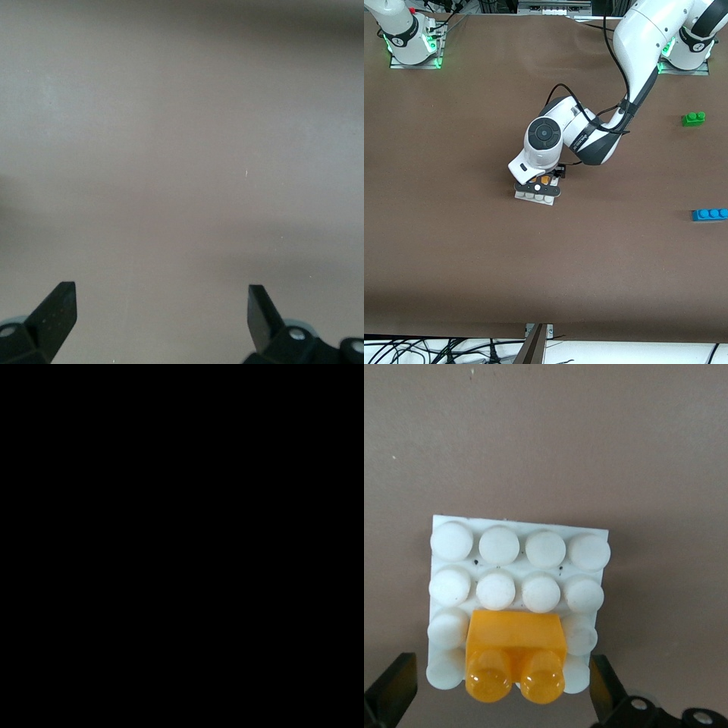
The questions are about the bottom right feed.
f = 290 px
In camera coordinates, the yellow block at column 516, row 648 has a depth of 17.9 centimetres.
The left/right displacement of the yellow block at column 516, row 648 relative to the tool tip is 0.6 centimetres to the right.
